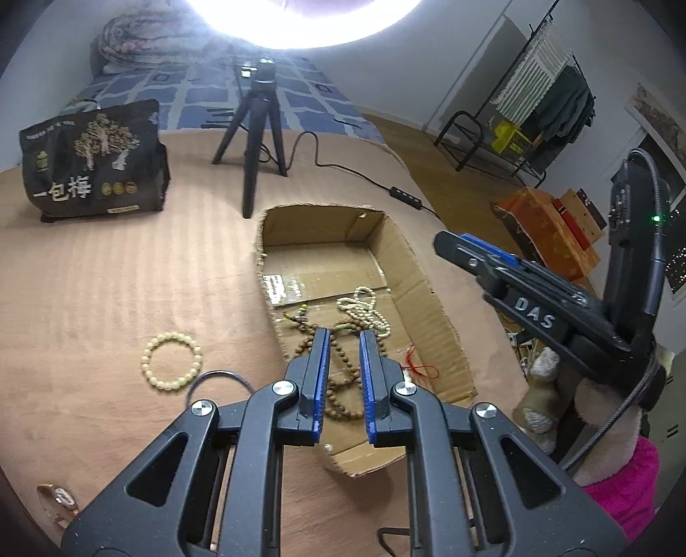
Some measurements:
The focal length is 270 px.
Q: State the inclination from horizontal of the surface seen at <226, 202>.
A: 0 degrees
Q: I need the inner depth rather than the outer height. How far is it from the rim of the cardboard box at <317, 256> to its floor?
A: 56 millimeters
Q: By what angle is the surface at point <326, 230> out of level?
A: 80 degrees
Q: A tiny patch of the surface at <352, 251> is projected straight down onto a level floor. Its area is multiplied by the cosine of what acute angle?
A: 1 degree
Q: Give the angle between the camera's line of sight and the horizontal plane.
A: 50 degrees
